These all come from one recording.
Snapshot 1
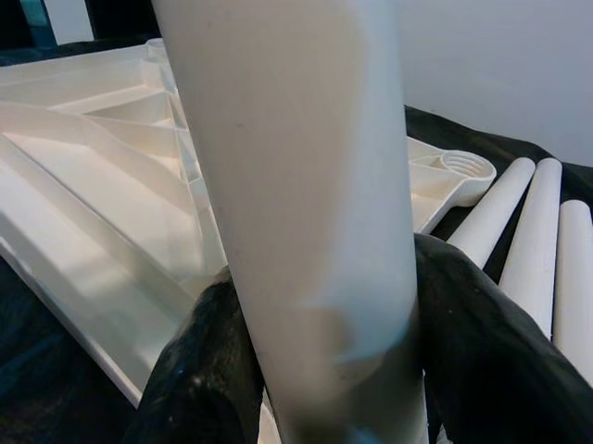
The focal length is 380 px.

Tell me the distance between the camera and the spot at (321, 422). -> Somewhere near 2.8 inches.
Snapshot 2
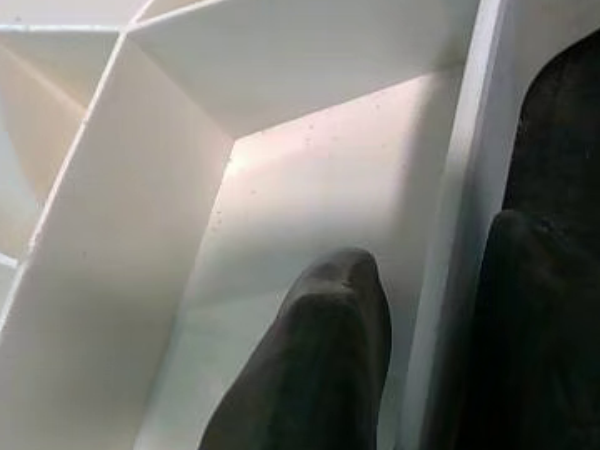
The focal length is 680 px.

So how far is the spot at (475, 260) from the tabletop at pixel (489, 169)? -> Somewhere around 0.5 inches.
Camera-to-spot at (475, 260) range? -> The spot at (475, 260) sits about 3.4 inches away.
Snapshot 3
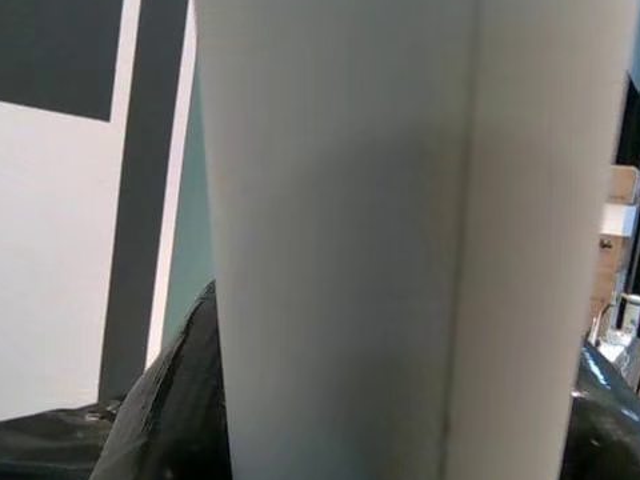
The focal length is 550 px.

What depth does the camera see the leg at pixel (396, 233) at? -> The depth is 2.3 inches.
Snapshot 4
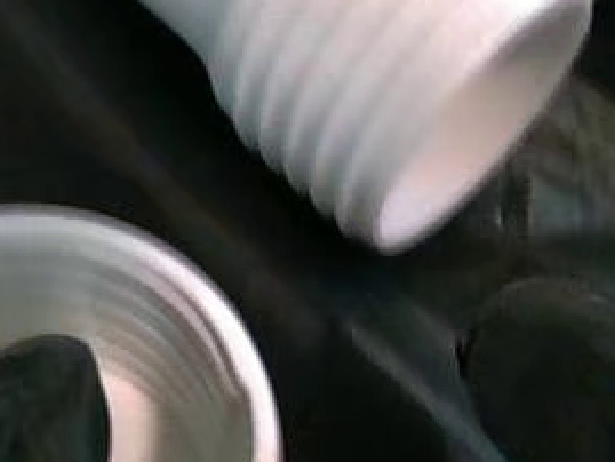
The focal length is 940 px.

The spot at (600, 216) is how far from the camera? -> 6.3 inches or so.
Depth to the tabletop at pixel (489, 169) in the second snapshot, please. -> Maybe 3.5 inches.
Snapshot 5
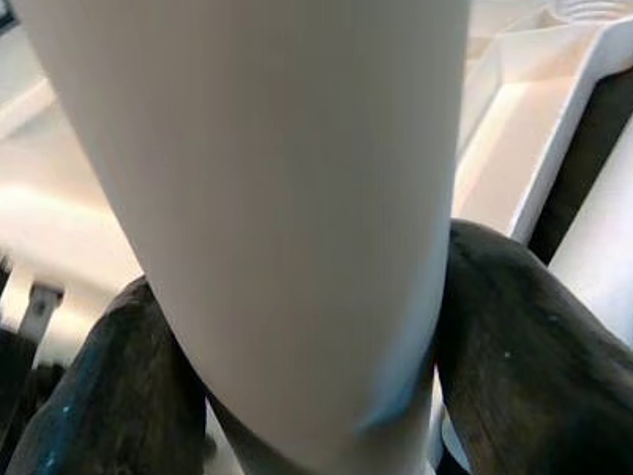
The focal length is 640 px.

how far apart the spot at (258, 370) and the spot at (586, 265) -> Around 9.2 inches.
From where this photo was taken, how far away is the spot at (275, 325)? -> 2.4 inches, roughly.
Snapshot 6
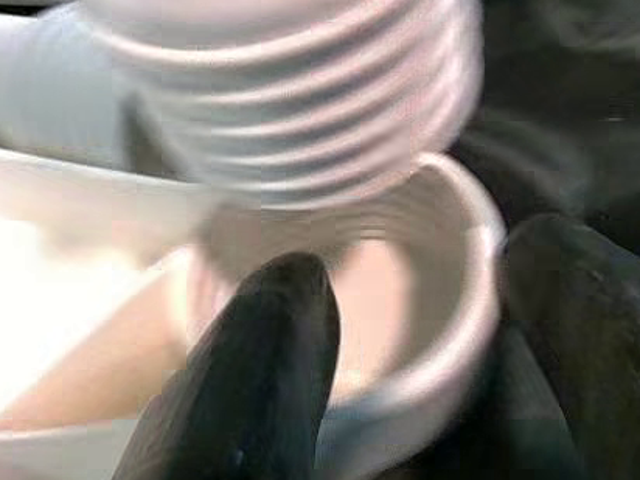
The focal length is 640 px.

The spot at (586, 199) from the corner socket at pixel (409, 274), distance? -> approx 2.0 inches
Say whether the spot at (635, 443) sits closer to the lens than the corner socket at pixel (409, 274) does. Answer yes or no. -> Yes
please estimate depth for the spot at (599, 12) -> The depth is 7.4 inches.
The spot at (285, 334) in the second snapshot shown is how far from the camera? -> Roughly 2.9 inches.
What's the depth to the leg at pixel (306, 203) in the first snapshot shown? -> I'd say 2.3 inches.
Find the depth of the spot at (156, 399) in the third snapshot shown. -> That's 2.4 inches.
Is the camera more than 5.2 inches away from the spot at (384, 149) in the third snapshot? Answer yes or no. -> No
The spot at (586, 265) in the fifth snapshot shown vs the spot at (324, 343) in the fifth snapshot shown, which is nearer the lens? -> The spot at (324, 343) in the fifth snapshot shown.
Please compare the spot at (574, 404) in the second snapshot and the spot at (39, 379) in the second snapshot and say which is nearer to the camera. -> The spot at (574, 404) in the second snapshot is closest.
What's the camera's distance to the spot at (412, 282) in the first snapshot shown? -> 2.7 inches, roughly.
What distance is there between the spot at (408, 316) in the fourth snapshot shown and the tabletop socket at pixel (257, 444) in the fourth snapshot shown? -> approx 1.6 inches
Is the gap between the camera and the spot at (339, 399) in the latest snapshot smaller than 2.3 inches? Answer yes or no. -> No
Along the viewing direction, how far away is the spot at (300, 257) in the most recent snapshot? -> That's 3.4 inches.
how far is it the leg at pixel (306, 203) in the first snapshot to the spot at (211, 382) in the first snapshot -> That's roughly 1.2 inches.
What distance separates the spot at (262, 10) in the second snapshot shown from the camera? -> Looks like 4.7 inches.
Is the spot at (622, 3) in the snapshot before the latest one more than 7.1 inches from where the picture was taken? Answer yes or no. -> Yes
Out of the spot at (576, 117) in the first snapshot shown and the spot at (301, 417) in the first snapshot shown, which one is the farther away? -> The farther one is the spot at (576, 117) in the first snapshot shown.
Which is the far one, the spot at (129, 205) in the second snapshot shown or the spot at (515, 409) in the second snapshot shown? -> the spot at (129, 205) in the second snapshot shown
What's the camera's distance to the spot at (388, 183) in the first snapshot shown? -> Its depth is about 2.4 inches.
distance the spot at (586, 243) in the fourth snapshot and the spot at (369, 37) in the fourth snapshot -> I get 2.4 inches.
